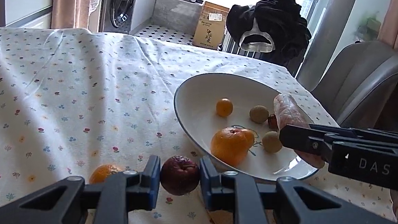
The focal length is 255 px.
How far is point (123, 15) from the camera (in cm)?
191.8
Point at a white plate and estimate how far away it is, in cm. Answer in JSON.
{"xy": [191, 99], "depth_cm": 33.0}
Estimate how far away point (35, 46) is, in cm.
40.1
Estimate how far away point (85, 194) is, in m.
0.09
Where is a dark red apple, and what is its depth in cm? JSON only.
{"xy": [180, 174], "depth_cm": 12.8}
